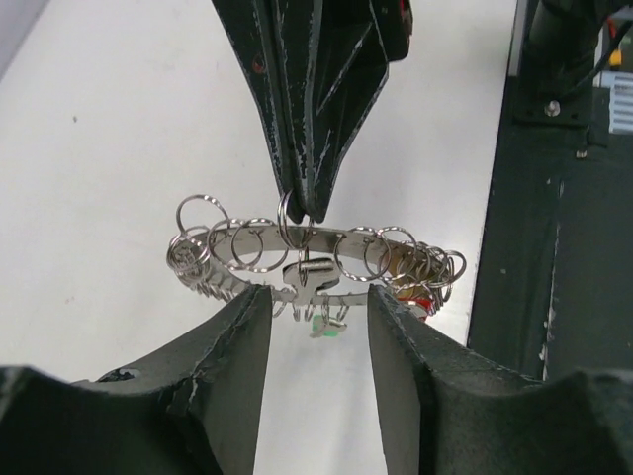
> In this image, which is closer: pixel 441,236 or pixel 104,101? Reply in plain English.
The closer one is pixel 441,236.
> Can you estimate how far pixel 104,101 is from pixel 441,236? Reply in plain English.
0.436 m or so.
> Is pixel 286,137 nearer to the camera than pixel 83,185, or the other way round? Reply in plain English.
That's pixel 286,137.
> What distance is pixel 597,213 from the camera at? Reply in plain English.
0.372 m from the camera.
> Guess how far pixel 600,224 is from the lens. Reply in plain English.
I'd say 0.367 m.
> How far is pixel 507,108 from me, looking through this camera? Reply in plain English.
The camera is 0.427 m from pixel 507,108.
> Say how far pixel 286,137 is from pixel 600,224. Reply in plain English.
My estimate is 0.345 m.
> Judging from the image, how far is pixel 83,185 from pixel 507,108? Reply in plain English.
About 0.466 m apart.
